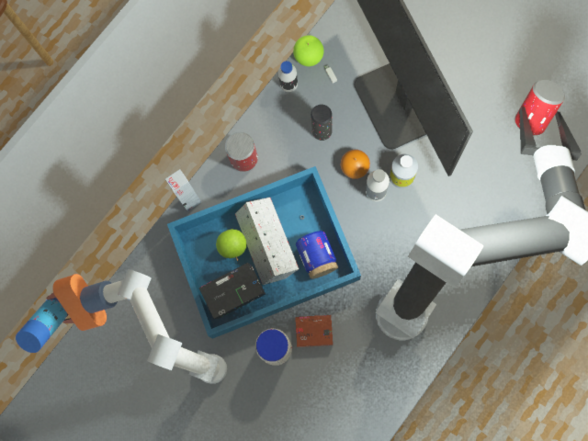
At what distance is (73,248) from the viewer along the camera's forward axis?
2.739 metres

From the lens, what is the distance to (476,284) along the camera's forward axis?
2.073m

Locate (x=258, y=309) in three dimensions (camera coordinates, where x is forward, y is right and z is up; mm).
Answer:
(2082, -89, -223)

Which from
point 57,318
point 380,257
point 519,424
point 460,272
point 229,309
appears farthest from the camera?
point 519,424

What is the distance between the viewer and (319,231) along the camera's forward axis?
205.6 centimetres

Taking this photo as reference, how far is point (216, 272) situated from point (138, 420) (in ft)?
1.350

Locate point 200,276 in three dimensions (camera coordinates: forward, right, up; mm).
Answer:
(2108, -238, -142)

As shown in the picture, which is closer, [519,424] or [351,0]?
[351,0]

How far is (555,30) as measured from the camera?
2.214m

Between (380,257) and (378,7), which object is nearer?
(378,7)

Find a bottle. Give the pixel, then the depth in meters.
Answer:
[403, 171], 2.031 meters

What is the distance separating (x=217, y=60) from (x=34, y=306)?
1022mm

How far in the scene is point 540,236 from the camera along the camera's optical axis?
5.216 ft

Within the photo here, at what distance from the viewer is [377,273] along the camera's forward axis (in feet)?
6.860

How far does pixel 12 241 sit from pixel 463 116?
4.389ft

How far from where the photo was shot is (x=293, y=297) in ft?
6.602

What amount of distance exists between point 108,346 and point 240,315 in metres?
0.340

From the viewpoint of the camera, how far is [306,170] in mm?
2082
